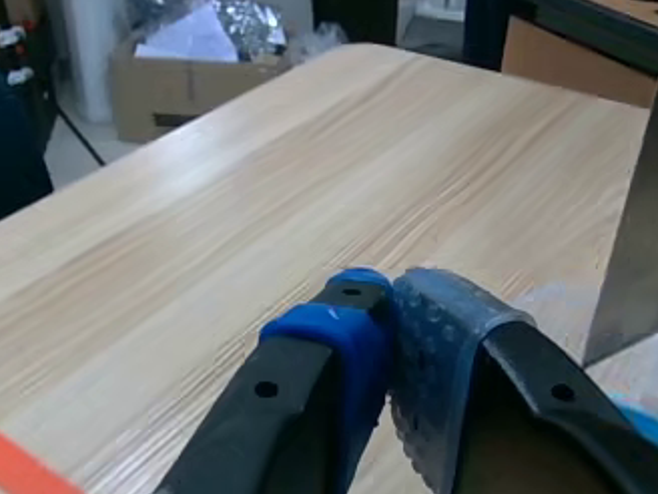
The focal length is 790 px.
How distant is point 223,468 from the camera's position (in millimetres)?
74

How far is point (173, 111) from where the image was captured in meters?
2.194

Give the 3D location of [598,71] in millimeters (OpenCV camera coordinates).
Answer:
(296, -192, 889)

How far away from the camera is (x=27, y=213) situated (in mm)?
514

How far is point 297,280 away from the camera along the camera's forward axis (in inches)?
17.88

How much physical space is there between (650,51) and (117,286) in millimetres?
594

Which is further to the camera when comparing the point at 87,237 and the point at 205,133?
the point at 205,133

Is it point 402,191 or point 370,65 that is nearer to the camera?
point 402,191

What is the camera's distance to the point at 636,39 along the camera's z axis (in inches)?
31.76

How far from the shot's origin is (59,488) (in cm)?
32.6

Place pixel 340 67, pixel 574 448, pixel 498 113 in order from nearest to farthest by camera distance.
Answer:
pixel 574 448
pixel 498 113
pixel 340 67

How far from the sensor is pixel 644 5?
839 millimetres

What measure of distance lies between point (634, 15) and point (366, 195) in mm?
443

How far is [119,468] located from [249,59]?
1.935 m

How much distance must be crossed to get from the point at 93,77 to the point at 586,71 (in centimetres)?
174.3

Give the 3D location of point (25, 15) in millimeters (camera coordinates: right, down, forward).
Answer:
(-865, -656, 2281)

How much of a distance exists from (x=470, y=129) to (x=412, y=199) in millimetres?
119

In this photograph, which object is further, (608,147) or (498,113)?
(498,113)

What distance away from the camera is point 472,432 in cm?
10.1

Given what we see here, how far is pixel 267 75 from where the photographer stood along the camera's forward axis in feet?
7.002

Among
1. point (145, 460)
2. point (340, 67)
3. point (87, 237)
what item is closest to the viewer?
point (145, 460)

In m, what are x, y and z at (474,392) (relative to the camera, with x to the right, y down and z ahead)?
(0.019, 0.019, 0.101)

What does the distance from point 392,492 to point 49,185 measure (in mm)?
464
